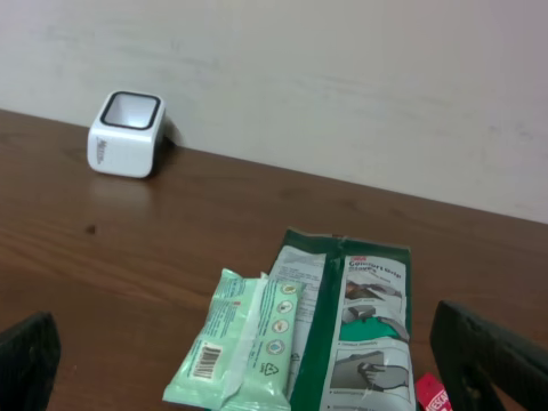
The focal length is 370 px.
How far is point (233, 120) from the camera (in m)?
0.60
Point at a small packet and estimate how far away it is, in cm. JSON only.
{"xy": [230, 378], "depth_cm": 24.6}
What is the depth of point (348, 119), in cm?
56.7
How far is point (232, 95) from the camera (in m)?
0.58
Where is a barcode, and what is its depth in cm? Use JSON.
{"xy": [209, 357], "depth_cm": 26.1}
